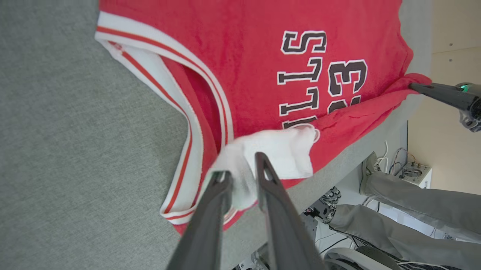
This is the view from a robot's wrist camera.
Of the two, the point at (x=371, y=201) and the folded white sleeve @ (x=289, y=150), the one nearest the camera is the folded white sleeve @ (x=289, y=150).
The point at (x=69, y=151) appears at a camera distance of 114 millimeters.
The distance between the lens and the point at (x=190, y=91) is 141 millimeters.
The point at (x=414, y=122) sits 1282 millimeters from the camera.
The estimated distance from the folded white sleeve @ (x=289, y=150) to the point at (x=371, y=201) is 1317 millimeters.
